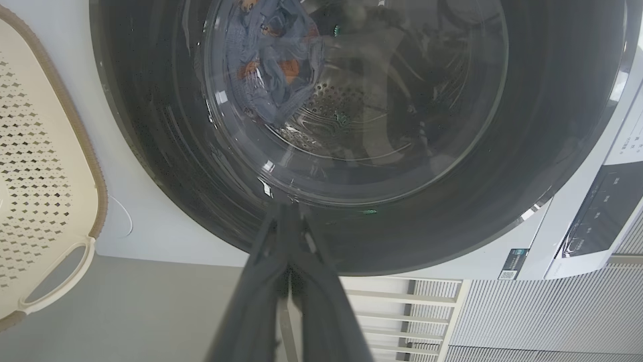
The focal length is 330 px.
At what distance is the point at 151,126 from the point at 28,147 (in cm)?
18.8

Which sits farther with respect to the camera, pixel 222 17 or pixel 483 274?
pixel 483 274

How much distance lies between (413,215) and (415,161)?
0.196 feet

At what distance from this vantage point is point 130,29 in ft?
0.87

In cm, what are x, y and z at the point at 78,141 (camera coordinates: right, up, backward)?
(-29.3, 4.7, -36.8)

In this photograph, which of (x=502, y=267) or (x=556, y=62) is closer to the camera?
(x=556, y=62)

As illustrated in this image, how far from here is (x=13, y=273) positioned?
33.3cm

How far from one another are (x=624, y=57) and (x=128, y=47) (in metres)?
0.41

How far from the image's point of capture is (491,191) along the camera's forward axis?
1.128ft

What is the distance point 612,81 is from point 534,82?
55 millimetres

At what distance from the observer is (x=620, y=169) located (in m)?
0.35

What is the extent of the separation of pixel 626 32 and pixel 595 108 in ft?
0.21

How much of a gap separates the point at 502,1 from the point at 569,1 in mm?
48

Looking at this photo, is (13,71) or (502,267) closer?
(13,71)

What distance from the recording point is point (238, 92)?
0.36 meters

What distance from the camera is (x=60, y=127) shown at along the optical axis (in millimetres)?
355

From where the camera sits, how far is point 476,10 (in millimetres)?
281

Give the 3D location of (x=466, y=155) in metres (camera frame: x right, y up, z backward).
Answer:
(0.148, 0.026, -0.346)

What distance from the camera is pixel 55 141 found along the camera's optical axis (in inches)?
14.33

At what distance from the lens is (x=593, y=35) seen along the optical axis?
259 mm

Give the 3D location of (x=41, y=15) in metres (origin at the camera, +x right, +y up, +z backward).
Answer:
(-0.283, 0.167, -0.292)
